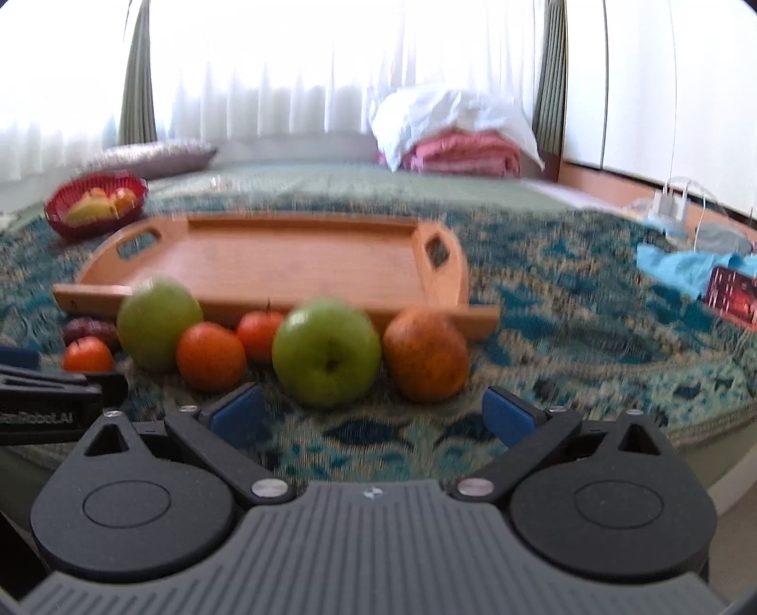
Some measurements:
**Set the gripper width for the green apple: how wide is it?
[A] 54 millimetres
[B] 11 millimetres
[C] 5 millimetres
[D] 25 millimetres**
[A]

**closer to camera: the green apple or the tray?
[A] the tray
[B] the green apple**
[B]

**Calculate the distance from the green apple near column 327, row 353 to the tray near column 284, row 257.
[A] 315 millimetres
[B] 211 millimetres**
[B]

